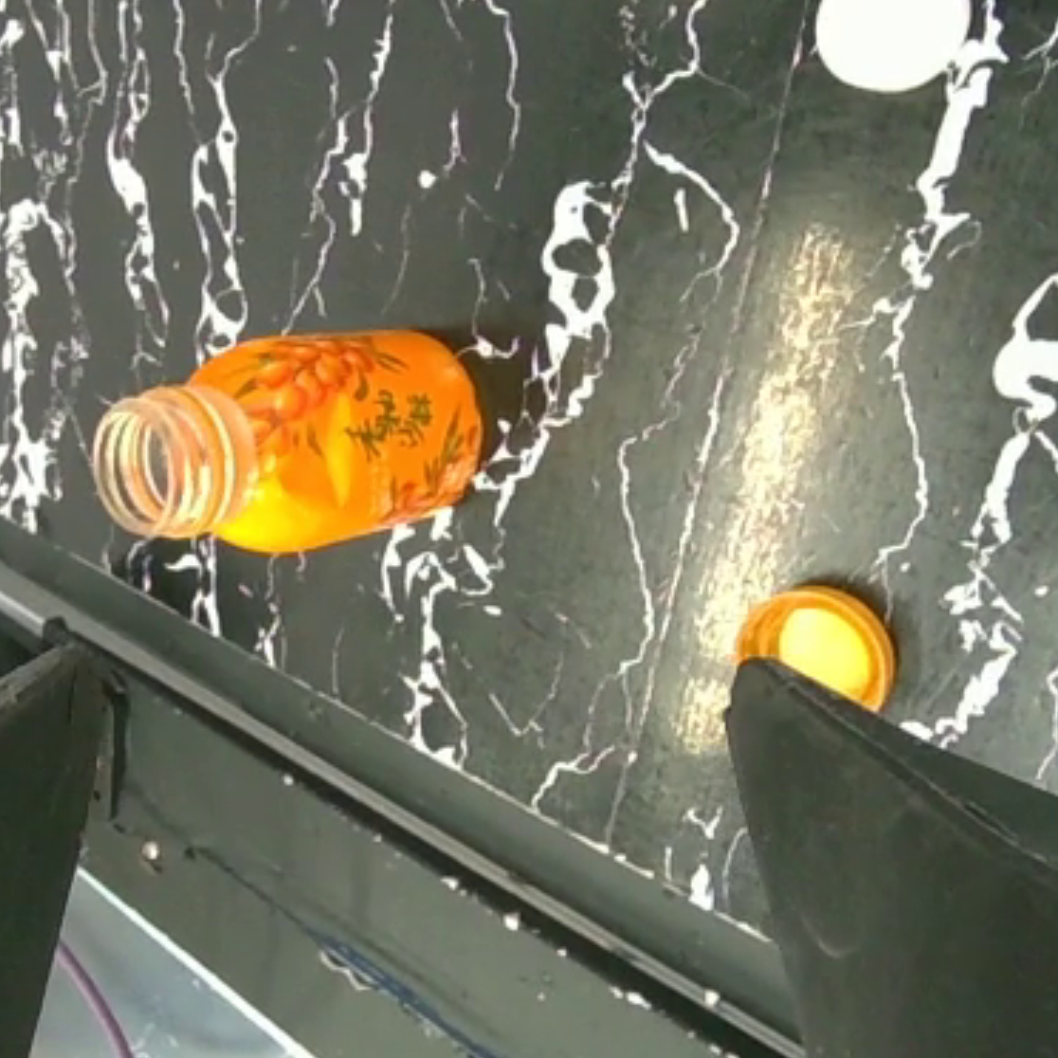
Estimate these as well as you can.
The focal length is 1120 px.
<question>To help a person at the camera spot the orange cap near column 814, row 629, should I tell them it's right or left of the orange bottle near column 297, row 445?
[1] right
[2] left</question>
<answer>[1]</answer>
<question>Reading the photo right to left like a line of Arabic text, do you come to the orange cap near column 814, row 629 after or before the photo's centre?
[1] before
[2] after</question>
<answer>[1]</answer>
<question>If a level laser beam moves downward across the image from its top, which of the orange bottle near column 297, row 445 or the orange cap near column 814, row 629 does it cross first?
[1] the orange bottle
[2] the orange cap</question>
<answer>[1]</answer>
